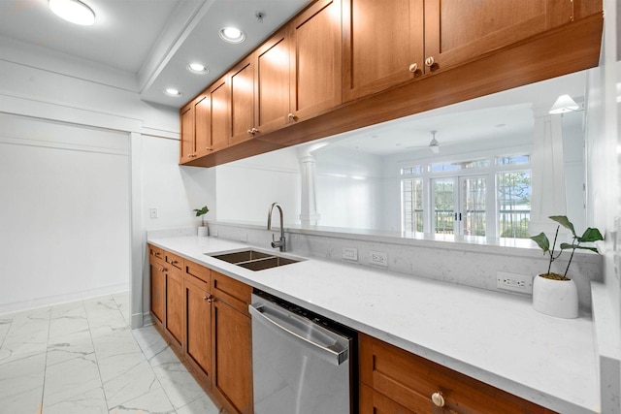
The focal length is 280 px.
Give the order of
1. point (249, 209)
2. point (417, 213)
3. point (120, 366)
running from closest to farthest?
point (120, 366), point (249, 209), point (417, 213)

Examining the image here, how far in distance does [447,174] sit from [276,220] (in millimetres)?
4691

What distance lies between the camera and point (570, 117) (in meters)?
4.74

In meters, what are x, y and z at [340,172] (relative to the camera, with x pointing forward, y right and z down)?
(7.18, 0.76, -0.89)

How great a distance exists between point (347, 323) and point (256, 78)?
1.70 meters

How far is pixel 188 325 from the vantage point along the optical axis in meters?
2.05

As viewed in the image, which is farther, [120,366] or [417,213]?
[417,213]

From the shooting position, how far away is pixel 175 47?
2.02 meters

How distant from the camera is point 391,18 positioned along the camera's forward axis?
1.20 m

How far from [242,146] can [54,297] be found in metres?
3.31

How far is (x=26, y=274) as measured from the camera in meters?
3.35

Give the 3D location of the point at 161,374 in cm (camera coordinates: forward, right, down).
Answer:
(206, -109, 123)

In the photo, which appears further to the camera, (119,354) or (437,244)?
(119,354)

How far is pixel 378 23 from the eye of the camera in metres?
1.24

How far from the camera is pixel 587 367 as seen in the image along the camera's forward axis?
0.61m

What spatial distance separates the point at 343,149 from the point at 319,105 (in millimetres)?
5793

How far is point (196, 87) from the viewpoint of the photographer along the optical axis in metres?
2.61

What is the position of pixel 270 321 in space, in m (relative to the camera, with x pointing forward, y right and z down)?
(1.20, -0.17, 0.49)

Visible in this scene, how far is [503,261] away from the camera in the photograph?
3.71ft

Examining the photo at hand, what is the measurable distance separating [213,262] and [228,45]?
146 cm

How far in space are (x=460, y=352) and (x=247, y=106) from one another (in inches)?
75.4

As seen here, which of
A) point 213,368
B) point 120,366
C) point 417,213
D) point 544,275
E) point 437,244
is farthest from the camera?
point 417,213
